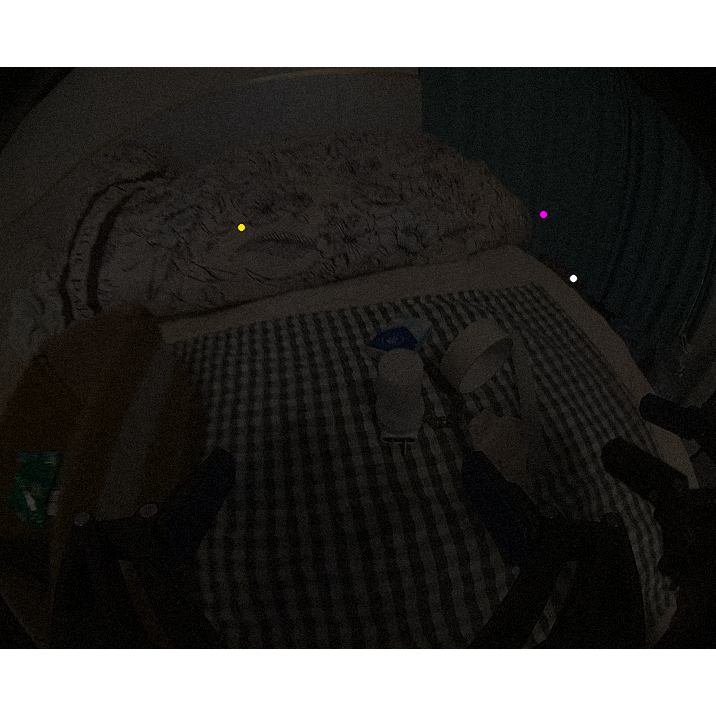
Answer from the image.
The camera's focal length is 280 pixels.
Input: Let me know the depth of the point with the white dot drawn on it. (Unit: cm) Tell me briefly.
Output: Roughly 126.5 centimeters from the viewpoint.
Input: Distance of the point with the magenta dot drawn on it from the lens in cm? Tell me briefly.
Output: 109.6 centimeters, roughly.
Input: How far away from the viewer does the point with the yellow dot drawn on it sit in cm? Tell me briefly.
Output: 36.1 centimeters or so.
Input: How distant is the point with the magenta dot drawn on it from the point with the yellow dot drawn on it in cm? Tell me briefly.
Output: Around 165.7 centimeters, point to point.
